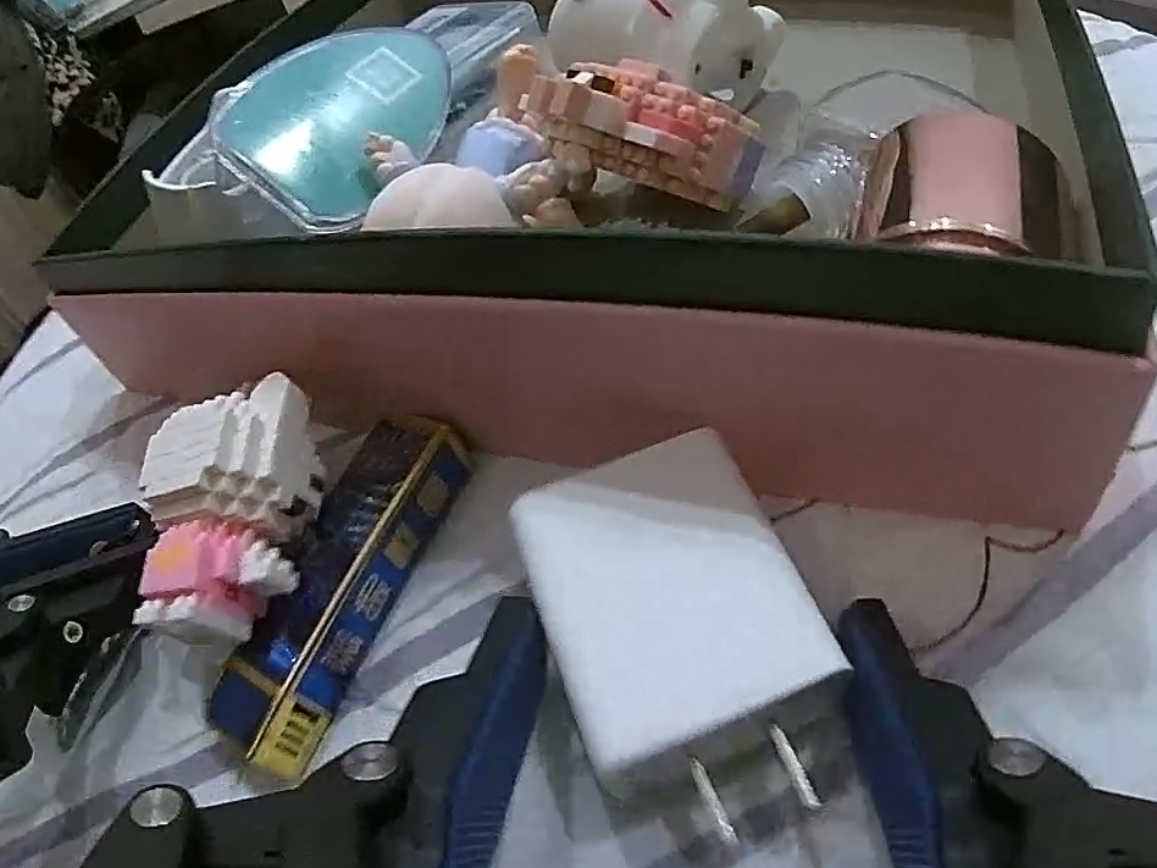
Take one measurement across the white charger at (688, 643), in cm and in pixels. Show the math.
Actual size ~ 3.8 cm
Endpoints: (567, 688), (812, 598)
Size in the image = sqrt((812 - 567)**2 + (688 - 598)**2) = 261 px
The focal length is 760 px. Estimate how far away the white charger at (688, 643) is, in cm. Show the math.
Distance from the camera = focal length * actual size / size in the image = 760 * 3.8 / 261 = 11.1 cm
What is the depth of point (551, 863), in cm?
10.5
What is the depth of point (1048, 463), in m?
0.111
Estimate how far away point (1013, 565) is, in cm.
12.2
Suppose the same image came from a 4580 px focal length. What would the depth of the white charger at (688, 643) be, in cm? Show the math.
Distance from the camera = focal length * actual size / size in the image = 4580 * 3.8 / 261 = 66.7 cm
